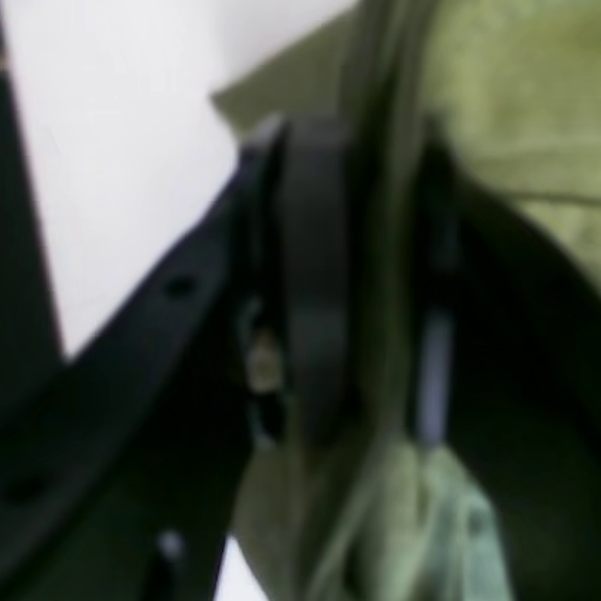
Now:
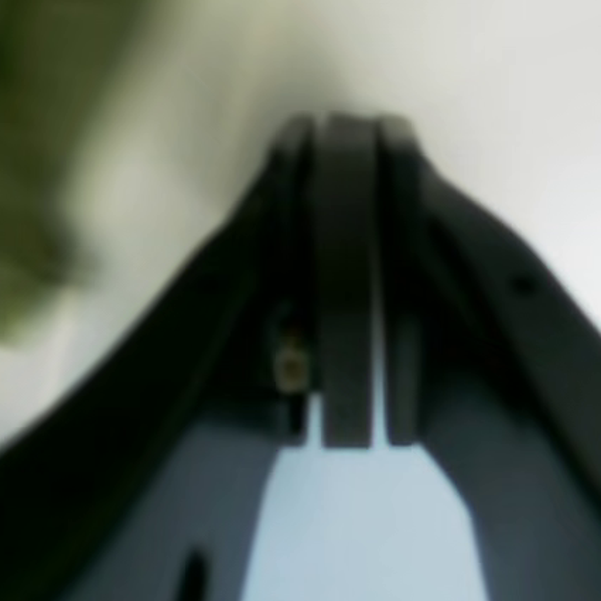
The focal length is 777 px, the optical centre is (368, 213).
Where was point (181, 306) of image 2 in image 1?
on the gripper
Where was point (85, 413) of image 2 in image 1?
on the gripper
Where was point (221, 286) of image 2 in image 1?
on the gripper
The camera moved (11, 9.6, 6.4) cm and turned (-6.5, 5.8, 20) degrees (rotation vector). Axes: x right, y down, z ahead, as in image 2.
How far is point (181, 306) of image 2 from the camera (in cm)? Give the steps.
Match in image 1: it moves with the camera, so can't triangulate
Depth ~ 8.1 cm
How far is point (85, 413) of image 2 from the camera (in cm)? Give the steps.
Match in image 1: it moves with the camera, so can't triangulate
Depth ~ 6.6 cm
